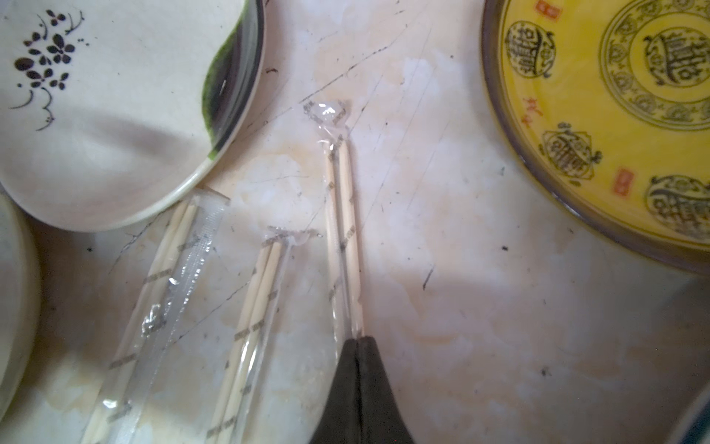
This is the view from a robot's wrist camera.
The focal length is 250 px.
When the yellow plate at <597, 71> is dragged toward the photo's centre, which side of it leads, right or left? Left
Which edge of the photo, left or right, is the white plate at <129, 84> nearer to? Left
